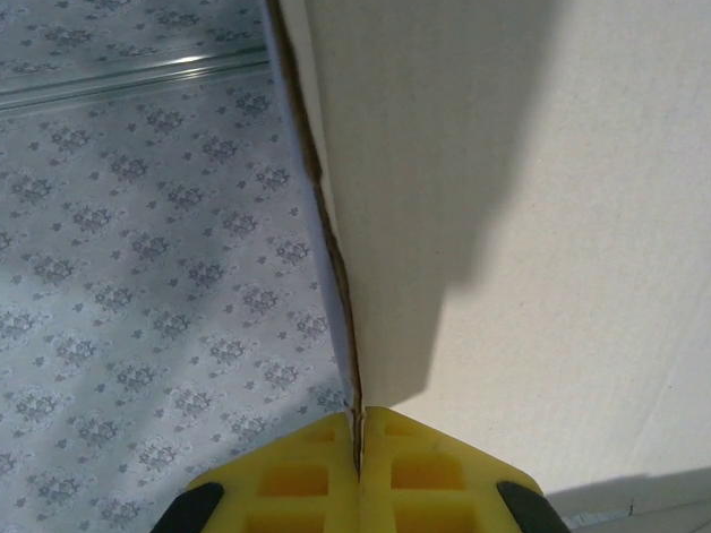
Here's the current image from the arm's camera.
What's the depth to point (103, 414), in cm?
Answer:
About 60.4 cm
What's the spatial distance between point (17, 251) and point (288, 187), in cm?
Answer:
About 37.9 cm
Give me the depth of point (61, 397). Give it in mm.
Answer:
About 594 mm
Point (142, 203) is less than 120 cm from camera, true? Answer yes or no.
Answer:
Yes
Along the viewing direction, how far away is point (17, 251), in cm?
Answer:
About 59.4 cm
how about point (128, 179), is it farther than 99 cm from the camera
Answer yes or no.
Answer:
No
